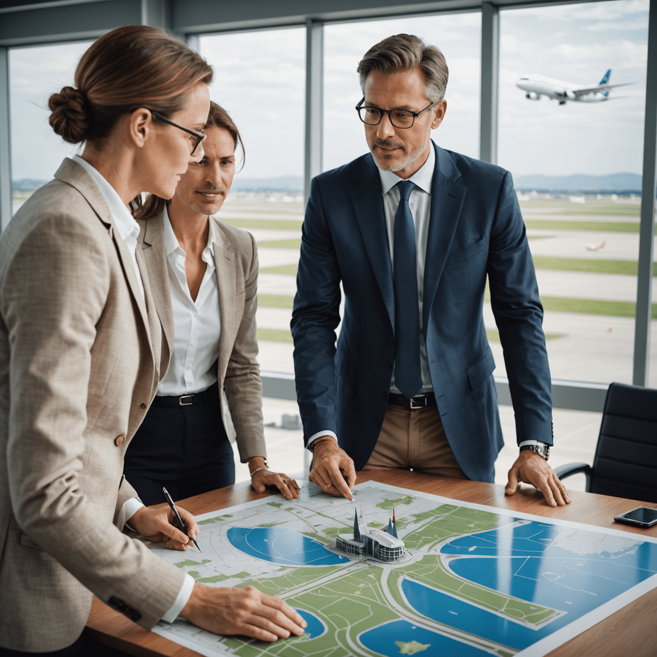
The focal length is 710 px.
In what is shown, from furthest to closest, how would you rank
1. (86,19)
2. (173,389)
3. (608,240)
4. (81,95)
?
(86,19) > (608,240) > (173,389) > (81,95)

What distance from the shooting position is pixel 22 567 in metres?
1.20

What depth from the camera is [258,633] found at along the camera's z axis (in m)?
1.21

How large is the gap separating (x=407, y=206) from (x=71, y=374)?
146 cm

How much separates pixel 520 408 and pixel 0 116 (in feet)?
15.7

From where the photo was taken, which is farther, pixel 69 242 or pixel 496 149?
pixel 496 149

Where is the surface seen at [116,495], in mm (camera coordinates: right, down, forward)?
(-404, 318, 1343)

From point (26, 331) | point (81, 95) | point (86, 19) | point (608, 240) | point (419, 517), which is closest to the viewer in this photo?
point (26, 331)

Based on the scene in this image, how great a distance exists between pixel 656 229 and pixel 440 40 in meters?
1.54

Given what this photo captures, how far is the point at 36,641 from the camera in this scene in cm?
120

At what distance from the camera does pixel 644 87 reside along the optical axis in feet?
11.3

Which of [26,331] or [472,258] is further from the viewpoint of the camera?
[472,258]

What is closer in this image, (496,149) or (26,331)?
(26,331)

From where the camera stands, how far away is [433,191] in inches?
90.7

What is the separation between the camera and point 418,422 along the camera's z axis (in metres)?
2.26

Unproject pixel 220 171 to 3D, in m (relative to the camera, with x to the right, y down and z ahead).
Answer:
(-0.34, -0.49, 2.20)

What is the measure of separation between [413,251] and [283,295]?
2647mm

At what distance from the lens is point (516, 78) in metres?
3.74

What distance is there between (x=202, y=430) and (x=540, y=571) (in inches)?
44.1

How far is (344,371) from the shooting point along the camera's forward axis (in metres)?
2.34

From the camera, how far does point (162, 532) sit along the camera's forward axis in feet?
5.33

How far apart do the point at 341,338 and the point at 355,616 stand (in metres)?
1.21

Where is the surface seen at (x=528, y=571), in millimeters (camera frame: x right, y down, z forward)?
(425, 515, 1497)
